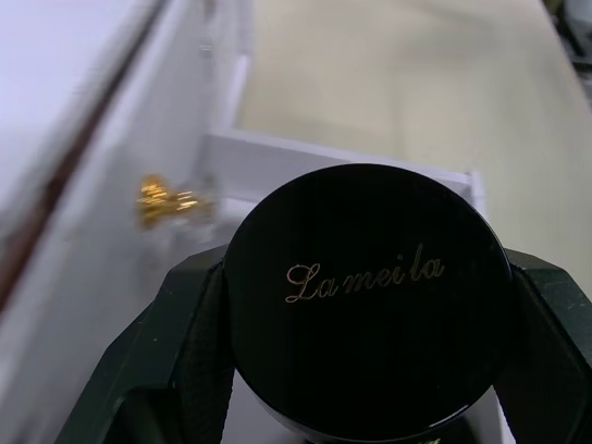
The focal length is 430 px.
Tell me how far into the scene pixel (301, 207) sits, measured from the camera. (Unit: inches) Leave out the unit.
3.1
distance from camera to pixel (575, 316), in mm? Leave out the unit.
61
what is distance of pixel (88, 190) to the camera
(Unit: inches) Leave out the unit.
3.3
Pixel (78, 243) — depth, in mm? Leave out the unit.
80
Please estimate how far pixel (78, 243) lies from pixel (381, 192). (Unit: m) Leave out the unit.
0.056
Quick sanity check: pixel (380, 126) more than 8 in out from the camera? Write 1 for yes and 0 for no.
1
